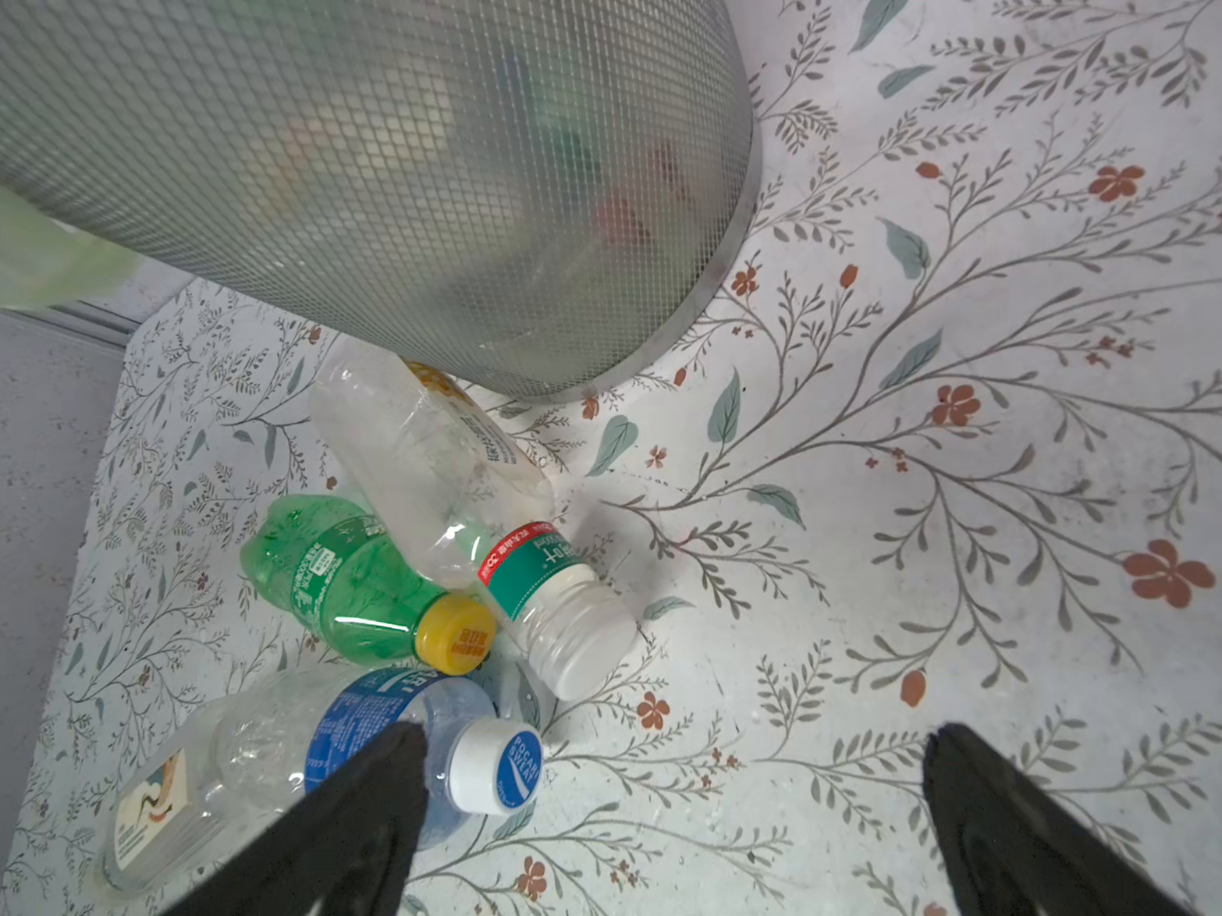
(1) To get the yellow cap @ (459, 626) over to the white label @ (151, 804), would it have to go right or left in the image?
Solution: left
(2) Taking the white cap @ (500, 755) as the fixed target, in which direction, right or left, must the white label @ (151, 804) travel within the frame?
Solution: right
(3) Would the robot find the white cap @ (500, 755) narrow enough for its fingers, which open to 60mm?
Solution: yes
(4) Must the green bottle @ (323, 563) go left or right to be in the horizontal centre of the picture?
Solution: right
